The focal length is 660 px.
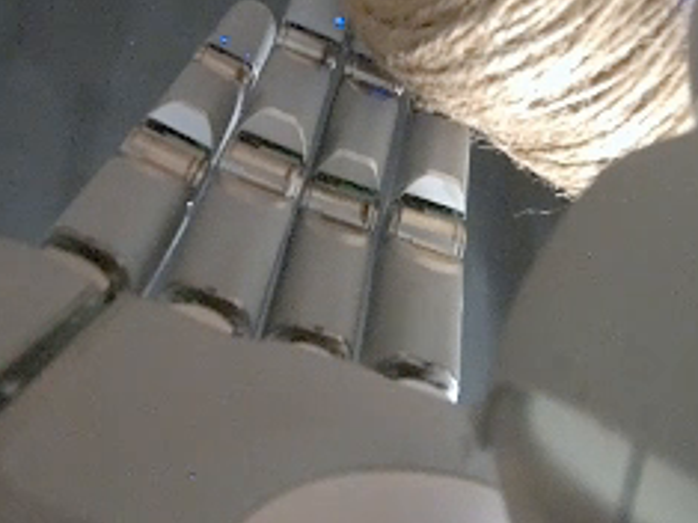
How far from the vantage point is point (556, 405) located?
0.183ft

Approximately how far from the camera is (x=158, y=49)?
0.439 meters

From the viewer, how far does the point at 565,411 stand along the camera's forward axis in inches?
2.16

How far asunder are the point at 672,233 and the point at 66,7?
0.433 meters

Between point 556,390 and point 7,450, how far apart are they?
4.7 centimetres

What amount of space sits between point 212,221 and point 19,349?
0.044 metres

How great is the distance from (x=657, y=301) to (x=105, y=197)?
7.7cm

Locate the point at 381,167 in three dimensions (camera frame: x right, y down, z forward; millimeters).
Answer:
(6, -17, 126)

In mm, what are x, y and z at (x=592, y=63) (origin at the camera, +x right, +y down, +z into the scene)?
(40, -31, 107)

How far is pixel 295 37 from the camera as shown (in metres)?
0.133

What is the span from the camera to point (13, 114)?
415 millimetres

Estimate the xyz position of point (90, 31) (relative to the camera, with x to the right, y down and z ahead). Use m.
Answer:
(-0.168, -0.139, 0.416)

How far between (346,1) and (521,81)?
1.63 inches

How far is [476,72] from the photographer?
0.366 ft

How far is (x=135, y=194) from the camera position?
101 mm

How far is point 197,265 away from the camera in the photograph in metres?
0.101

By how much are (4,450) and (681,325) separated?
0.187 feet

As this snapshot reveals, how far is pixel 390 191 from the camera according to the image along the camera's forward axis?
127 mm
